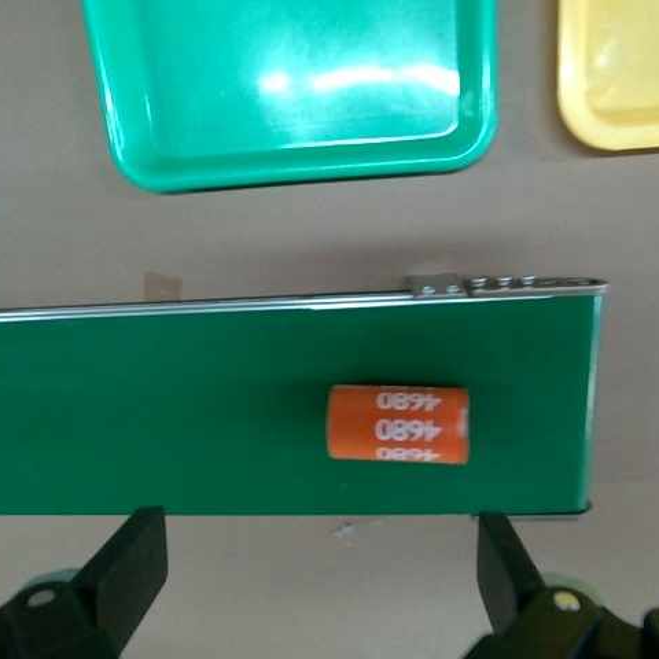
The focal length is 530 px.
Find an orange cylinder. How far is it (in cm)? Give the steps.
Location: (393, 424)
Endpoints: (327, 421), (467, 426)
Apparent size = √((467 - 327)² + (426 - 421)²) = 140 px
Physical size ≈ 8.0 cm
Depth = focal length · physical size / apparent size = 530 · 8.0 / 140 = 30.3 cm
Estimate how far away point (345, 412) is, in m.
0.309
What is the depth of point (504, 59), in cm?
33.7
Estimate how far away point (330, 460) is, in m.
0.355
